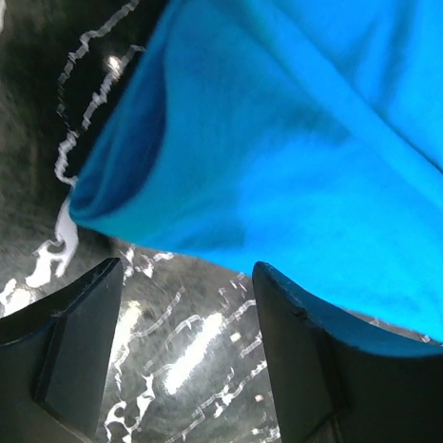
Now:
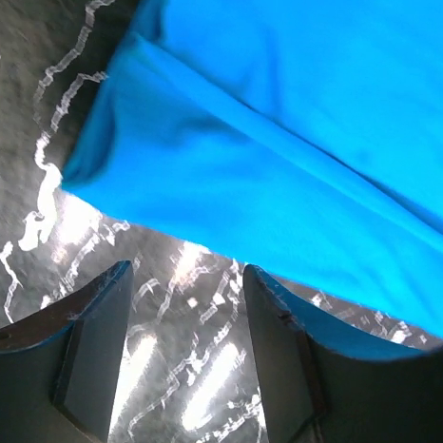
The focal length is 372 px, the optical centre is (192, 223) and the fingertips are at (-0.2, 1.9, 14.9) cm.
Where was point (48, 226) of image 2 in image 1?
[66, 256]
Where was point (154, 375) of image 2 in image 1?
[179, 411]
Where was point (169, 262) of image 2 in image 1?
[217, 296]
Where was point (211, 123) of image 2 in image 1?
[309, 113]
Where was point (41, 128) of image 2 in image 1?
[67, 126]
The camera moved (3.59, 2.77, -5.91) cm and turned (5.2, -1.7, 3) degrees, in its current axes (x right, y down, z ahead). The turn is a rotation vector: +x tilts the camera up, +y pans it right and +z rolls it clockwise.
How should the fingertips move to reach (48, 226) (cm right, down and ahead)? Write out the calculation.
In image 1: (66, 256)
Lens distortion: small
With the camera's turn undone = (66, 256) rotated by (-5.2, 1.7, -3) degrees = (79, 296)
Disparity in y = 296 − 226 = 70 px
Pixels from centre = 296 − 223 = 73 px
Depth = (focal length × move down − pixels from centre × move ahead) ÷ disparity = (372 × 2.77 − 73 × (-5.91)) ÷ 70 = (1030.44 − (-431.43)) ÷ 70 = 1461.87 ÷ 70 = 20.9 cm
Right of the camera = (x − centre x) × depth ÷ focal length = (48 − 192) × 20.9 ÷ 372 = -8.1 cm
Down from the camera = (y − centre y) × depth ÷ focal length = (226 − 223) × 20.9 ÷ 372 = 0.2 cm
From the fingertips = (right, down, depth) − fingertips = (-8.1, 0.2, 20.9) − (-0.2, 1.9, 14.9) = (-7.9, -1.7, 6.0) cm
If I closed now, would that point be between the fingertips? no
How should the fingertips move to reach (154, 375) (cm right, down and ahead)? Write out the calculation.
In image 1: (179, 411)
Lens distortion: small
With the camera's turn undone = (179, 411) rotated by (-5.2, 1.7, -3) degrees = (201, 456)
Disparity in y = 456 − 375 = 81 px
Pixels from centre = 456 − 223 = 233 px
Depth = (focal length × move down − pixels from centre × move ahead) ÷ disparity = (372 × 2.77 − 233 × (-5.91)) ÷ 81 = (1030.44 − (-1377.03)) ÷ 81 = 2407.47 ÷ 81 = 29.7 cm
Right of the camera = (x − centre x) × depth ÷ focal length = (154 − 192) × 29.7 ÷ 372 = -3.0 cm
Down from the camera = (y − centre y) × depth ÷ focal length = (375 − 223) × 29.7 ÷ 372 = 12.1 cm
From the fingertips = (right, down, depth) − fingertips = (-3.0, 12.1, 29.7) − (-0.2, 1.9, 14.9) = (-2.8, 10.2, 14.8) cm
If I closed now, would that point be between the fingertips? no
